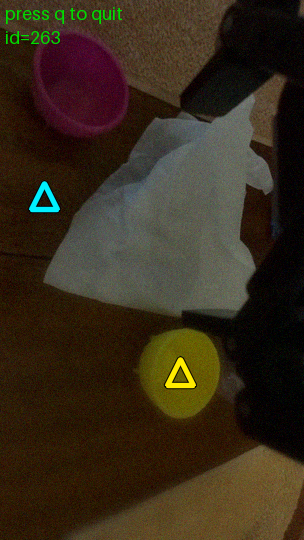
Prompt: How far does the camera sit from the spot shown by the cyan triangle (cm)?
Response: approximately 23.2 centimeters

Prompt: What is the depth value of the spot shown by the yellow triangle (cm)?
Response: approximately 26.6 centimeters

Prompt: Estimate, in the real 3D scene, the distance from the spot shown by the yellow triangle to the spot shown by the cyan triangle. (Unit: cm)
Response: approximately 15.6 centimeters

